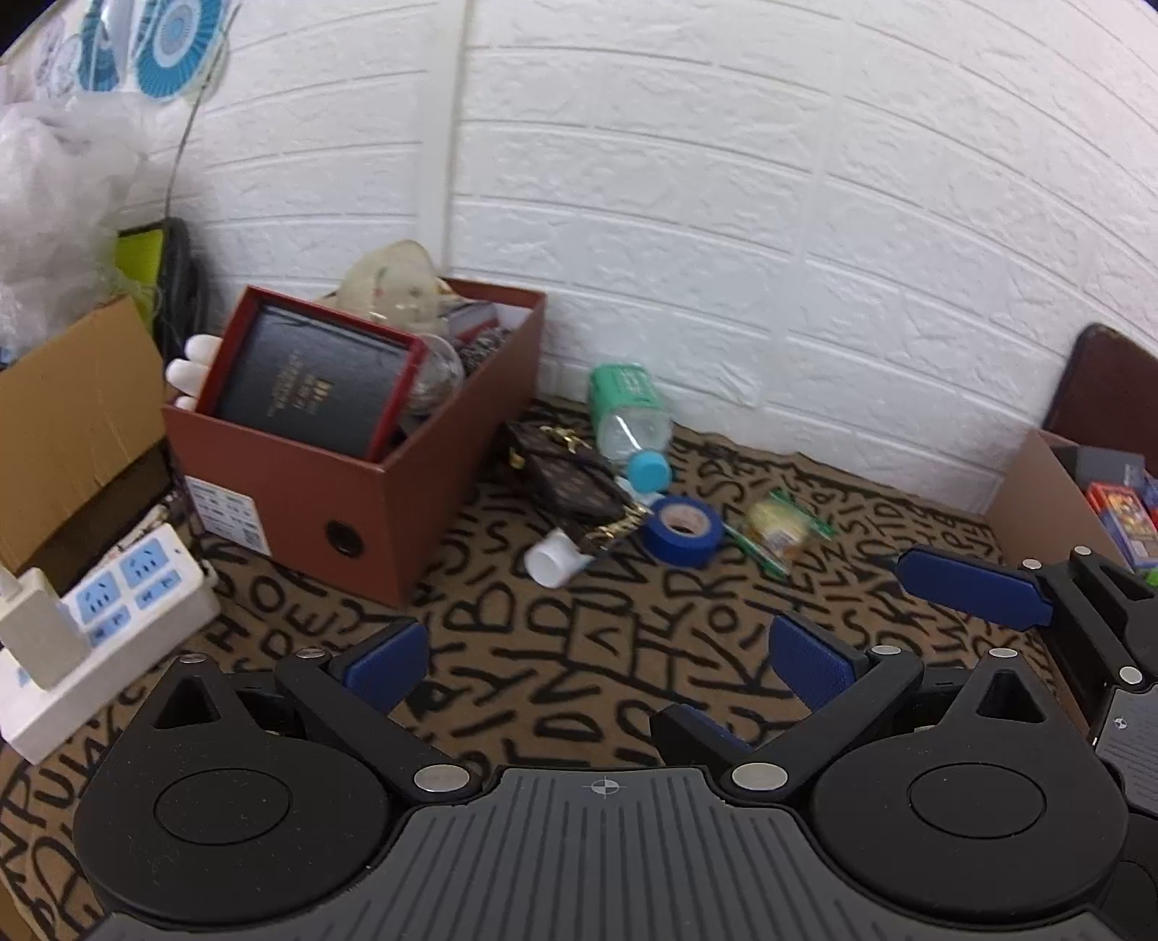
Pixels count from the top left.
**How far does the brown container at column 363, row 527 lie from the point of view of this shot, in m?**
~0.270 meters

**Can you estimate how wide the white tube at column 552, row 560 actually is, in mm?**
~34 millimeters

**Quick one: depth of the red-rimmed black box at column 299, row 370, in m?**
~0.284 meters

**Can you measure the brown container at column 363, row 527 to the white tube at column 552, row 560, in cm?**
~11.5 centimeters

